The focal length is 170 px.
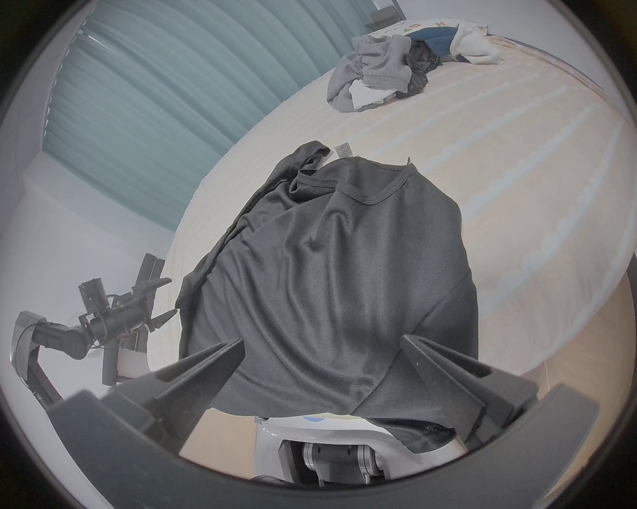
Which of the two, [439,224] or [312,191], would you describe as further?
[312,191]

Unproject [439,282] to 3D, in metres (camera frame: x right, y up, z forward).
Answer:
(0.100, -0.023, 0.122)

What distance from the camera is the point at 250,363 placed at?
19.6 centimetres

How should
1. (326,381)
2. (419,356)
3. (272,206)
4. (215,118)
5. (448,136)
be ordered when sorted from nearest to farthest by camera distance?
(419,356) → (326,381) → (448,136) → (272,206) → (215,118)

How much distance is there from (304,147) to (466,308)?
1.129ft

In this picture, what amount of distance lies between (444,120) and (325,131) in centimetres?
25.0

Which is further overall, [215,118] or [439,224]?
[215,118]

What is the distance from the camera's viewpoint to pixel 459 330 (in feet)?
0.324

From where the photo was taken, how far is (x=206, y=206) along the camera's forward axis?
2.214 feet

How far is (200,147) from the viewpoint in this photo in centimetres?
126.5

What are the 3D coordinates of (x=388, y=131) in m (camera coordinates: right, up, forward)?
(0.115, 0.202, 0.231)

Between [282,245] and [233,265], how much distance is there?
0.130 metres

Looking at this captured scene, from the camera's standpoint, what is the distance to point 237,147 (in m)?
0.931

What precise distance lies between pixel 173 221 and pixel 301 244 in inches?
102.75

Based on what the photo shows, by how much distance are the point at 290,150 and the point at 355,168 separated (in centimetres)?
26.5

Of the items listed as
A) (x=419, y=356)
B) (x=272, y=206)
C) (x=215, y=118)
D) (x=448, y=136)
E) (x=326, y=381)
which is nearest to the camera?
(x=419, y=356)

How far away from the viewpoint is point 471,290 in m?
0.105

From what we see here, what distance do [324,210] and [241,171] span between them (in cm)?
53.3

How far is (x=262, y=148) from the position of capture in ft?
1.813

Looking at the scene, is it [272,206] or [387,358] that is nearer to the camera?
[387,358]

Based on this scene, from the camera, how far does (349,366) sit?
13.2 centimetres

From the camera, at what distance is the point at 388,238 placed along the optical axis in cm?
16.3

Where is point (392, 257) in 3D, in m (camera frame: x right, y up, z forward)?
(0.070, -0.003, 0.154)
